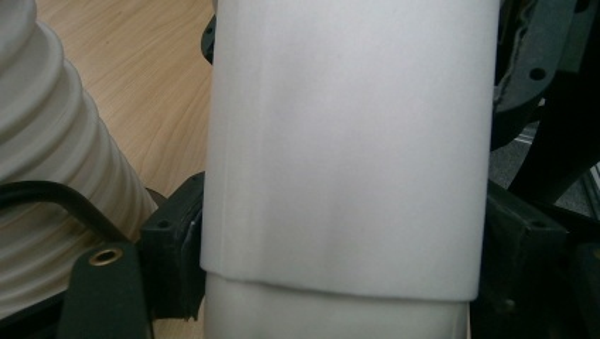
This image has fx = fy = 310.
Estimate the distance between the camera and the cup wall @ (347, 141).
5.8cm
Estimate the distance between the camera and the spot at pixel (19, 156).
8.5cm
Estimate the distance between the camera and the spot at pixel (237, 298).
6.4cm
